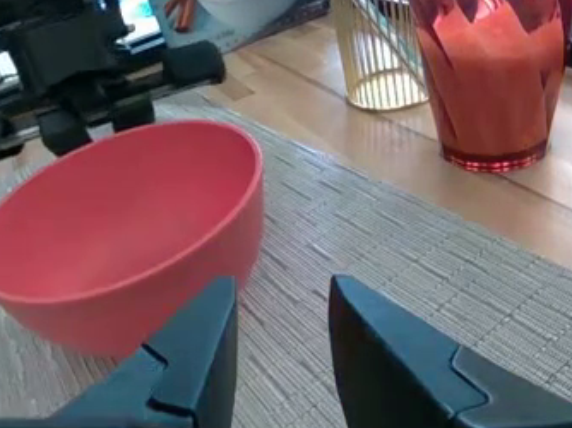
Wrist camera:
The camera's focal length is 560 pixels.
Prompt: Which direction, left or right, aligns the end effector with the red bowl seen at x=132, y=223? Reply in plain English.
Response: left

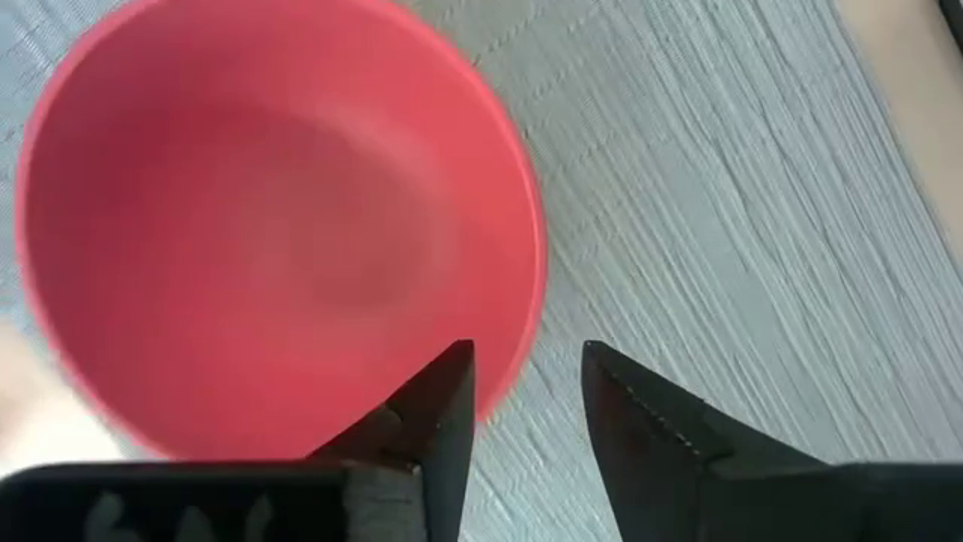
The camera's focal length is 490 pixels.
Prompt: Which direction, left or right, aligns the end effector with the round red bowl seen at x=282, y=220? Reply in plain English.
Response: left

